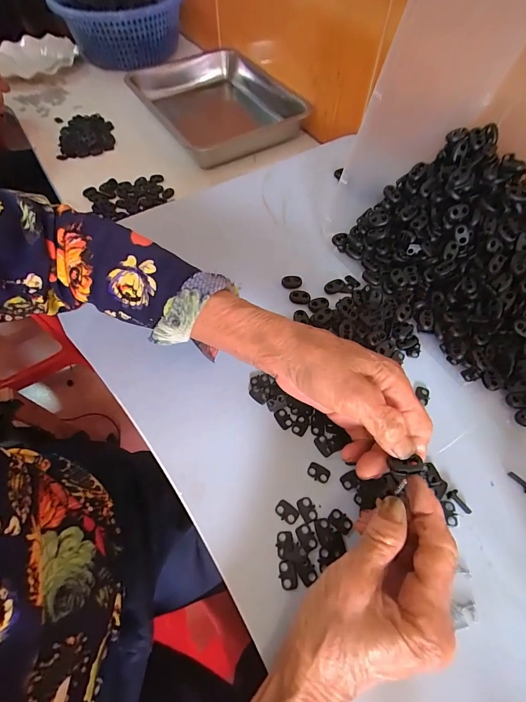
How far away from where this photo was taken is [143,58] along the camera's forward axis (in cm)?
76.3

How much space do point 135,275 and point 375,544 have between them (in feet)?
0.80

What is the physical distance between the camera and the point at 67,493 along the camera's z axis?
33.7 cm

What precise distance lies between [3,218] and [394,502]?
326mm

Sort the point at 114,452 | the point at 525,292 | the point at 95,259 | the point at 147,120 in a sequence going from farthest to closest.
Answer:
1. the point at 147,120
2. the point at 114,452
3. the point at 525,292
4. the point at 95,259

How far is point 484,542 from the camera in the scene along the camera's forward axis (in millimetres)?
261

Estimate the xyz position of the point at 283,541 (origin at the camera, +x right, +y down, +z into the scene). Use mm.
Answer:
(16, 145, 258)

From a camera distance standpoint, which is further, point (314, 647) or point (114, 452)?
point (114, 452)

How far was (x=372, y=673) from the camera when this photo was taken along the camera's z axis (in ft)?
0.58

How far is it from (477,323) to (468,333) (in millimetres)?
14

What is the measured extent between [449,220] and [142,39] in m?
0.83

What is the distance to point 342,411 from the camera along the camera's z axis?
0.21 metres

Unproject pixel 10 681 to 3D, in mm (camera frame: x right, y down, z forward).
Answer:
(-161, 211, 216)

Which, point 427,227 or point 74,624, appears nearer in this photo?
point 74,624

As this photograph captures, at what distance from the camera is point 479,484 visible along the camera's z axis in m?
0.28

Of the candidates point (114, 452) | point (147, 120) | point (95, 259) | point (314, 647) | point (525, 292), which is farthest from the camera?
point (147, 120)

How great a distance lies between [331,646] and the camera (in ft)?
0.58

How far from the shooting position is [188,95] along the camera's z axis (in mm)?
713

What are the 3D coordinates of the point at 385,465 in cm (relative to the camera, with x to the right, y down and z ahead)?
(8.3, 7.8, 23.1)

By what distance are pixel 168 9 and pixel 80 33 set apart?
209mm

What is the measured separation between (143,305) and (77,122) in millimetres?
620

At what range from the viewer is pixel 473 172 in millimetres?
341

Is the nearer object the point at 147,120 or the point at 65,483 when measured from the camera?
the point at 65,483
